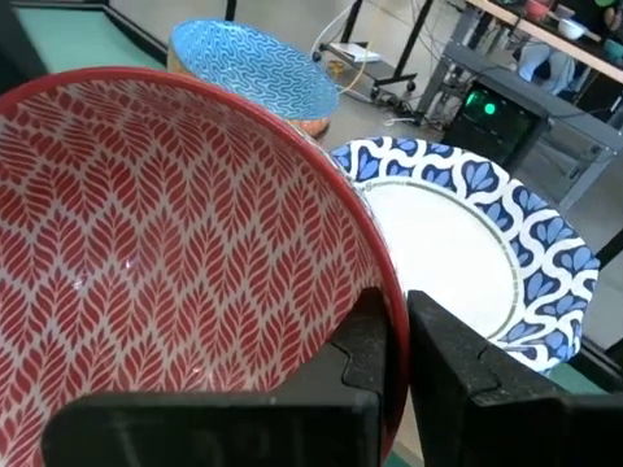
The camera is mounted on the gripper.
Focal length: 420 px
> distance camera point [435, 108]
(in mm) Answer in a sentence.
Point [435, 108] sits about 3345 mm away.
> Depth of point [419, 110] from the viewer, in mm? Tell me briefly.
3322 mm or so.
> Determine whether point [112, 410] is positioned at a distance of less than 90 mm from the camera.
Yes.
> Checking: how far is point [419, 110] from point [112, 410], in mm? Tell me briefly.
roughly 3545 mm
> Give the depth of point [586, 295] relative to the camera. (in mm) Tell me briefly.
Around 230 mm.
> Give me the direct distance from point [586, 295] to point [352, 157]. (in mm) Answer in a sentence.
I get 168 mm.
